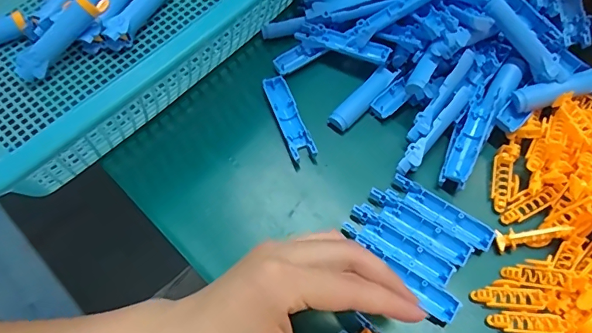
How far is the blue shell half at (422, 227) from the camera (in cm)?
31.9
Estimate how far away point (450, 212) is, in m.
0.321
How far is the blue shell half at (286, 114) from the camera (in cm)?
36.2
